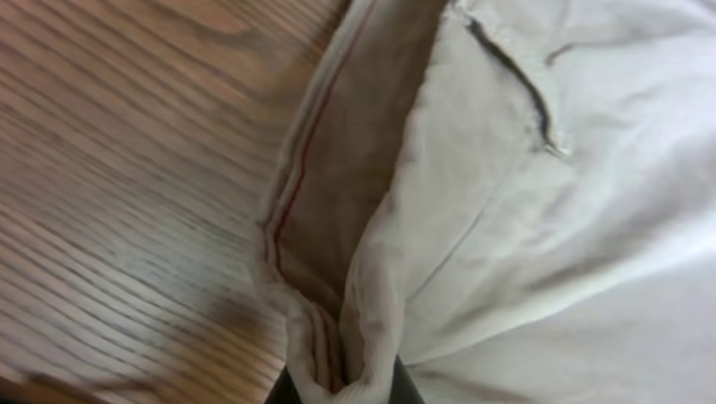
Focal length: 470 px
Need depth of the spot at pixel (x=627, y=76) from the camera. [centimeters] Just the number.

21.1

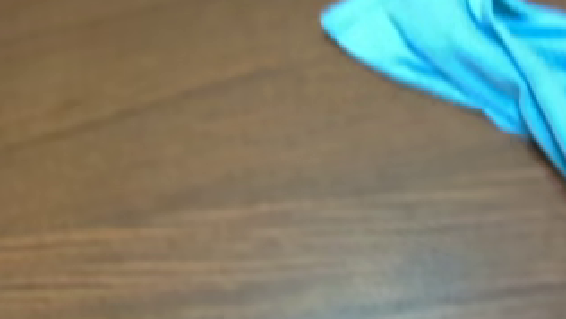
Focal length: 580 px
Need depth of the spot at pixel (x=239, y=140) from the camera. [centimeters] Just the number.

41.5

